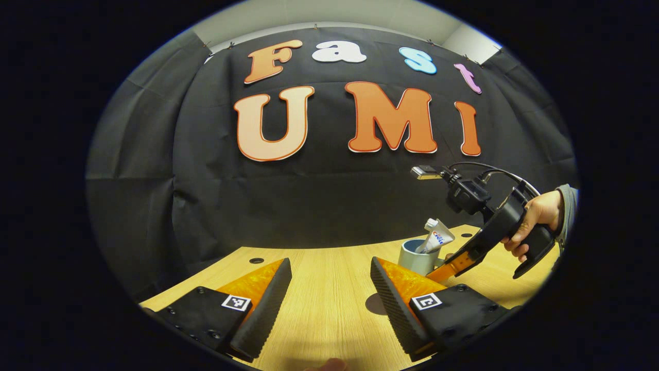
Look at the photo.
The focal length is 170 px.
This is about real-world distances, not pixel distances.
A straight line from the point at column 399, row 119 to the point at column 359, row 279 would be 62.3 centimetres long.
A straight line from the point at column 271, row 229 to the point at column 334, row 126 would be 45.7 centimetres long.
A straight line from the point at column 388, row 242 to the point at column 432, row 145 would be 46.8 centimetres long.
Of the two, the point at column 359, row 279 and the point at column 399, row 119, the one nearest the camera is the point at column 359, row 279.
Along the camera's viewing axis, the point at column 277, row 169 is 51.8 centimetres out.
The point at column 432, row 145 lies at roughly 54.2 centimetres from the camera.
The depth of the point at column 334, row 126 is 51.1 centimetres.
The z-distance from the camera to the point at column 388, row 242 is 58.2 centimetres.
